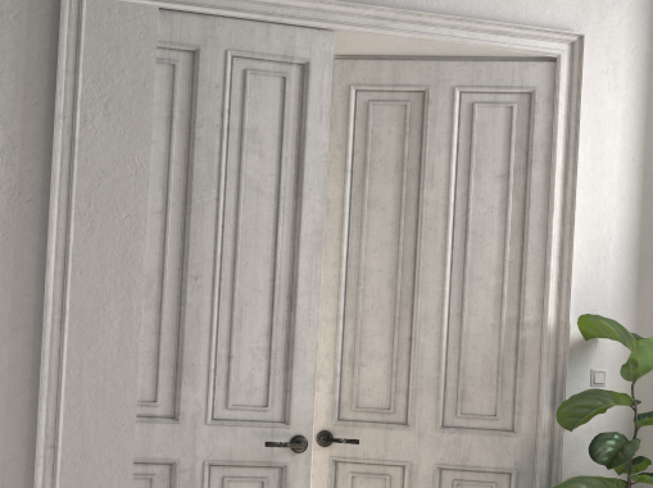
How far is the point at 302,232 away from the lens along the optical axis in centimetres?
501

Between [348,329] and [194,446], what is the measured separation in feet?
3.36

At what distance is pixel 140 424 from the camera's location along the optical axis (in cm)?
473

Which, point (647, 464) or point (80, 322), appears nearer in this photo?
point (80, 322)

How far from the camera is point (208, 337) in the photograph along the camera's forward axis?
486 centimetres

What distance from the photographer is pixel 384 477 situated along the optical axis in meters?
5.32

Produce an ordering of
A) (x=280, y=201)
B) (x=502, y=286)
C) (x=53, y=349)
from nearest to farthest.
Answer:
(x=53, y=349)
(x=280, y=201)
(x=502, y=286)

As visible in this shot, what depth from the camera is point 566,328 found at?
5295 mm

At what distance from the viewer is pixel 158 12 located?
16.0 feet

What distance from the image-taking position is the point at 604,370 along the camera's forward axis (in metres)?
5.37

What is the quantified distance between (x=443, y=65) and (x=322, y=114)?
2.43 feet

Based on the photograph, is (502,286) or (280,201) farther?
(502,286)

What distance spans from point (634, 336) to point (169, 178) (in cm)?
218

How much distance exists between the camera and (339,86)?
218 inches

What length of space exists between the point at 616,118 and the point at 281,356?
1.96 m

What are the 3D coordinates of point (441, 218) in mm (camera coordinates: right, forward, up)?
(539, 5413, 116)

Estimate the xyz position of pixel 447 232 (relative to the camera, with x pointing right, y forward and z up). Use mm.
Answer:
(562, 5401, 50)

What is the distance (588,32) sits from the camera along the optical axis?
5483 mm

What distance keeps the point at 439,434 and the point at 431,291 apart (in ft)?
2.21

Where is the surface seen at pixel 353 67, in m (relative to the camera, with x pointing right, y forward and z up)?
(0.12, 5.53, 0.84)

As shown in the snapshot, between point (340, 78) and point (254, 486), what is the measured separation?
1.99m

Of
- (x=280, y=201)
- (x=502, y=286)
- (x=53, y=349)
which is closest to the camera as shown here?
(x=53, y=349)

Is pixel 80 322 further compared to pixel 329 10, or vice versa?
pixel 329 10
